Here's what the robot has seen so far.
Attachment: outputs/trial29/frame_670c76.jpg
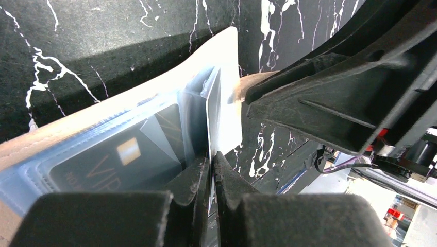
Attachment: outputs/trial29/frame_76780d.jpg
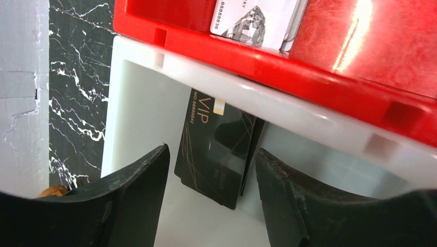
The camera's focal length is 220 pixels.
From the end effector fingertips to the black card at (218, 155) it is 1.8cm.
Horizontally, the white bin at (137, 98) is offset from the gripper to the left.
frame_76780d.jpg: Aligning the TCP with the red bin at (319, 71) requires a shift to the right.
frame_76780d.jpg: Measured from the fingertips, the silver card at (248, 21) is 8.8cm away.
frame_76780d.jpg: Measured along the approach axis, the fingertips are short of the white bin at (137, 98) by 1.1cm.
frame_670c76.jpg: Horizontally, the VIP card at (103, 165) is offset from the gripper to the left.
